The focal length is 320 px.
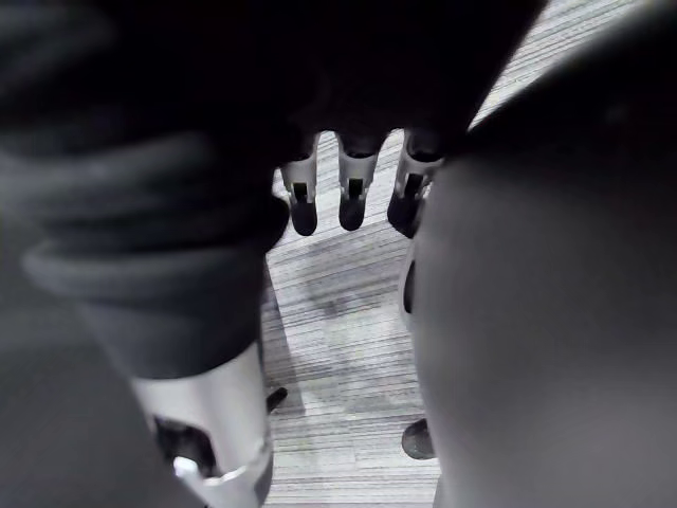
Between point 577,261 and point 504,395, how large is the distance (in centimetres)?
4.6

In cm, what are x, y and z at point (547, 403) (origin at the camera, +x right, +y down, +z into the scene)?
(6.0, 3.8, 8.8)

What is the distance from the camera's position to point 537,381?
9.1cm

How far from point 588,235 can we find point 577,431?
46 mm

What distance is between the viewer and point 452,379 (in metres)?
0.119

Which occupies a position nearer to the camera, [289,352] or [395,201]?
[395,201]

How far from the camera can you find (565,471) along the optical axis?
0.080 m

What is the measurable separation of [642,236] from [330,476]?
76.3 centimetres

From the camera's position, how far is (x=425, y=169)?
12.6cm

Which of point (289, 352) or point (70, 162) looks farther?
point (289, 352)

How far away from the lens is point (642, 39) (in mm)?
90

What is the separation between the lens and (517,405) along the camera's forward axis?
95mm

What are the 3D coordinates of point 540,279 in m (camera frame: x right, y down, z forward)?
(0.060, 0.004, 0.092)

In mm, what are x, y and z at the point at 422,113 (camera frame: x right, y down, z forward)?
(21, -34, 73)

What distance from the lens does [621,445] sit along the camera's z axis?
6.3 cm

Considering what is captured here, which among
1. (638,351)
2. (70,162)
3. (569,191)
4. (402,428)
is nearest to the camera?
(70,162)

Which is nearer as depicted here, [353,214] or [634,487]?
[634,487]

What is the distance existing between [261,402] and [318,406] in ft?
2.091

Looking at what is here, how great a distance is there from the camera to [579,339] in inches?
2.69

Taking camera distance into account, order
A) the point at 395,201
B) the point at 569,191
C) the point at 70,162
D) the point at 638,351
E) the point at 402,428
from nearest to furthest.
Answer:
the point at 70,162
the point at 638,351
the point at 569,191
the point at 395,201
the point at 402,428

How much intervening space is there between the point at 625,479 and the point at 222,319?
0.092m

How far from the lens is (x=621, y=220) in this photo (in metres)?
0.073

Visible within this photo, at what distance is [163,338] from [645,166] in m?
0.109
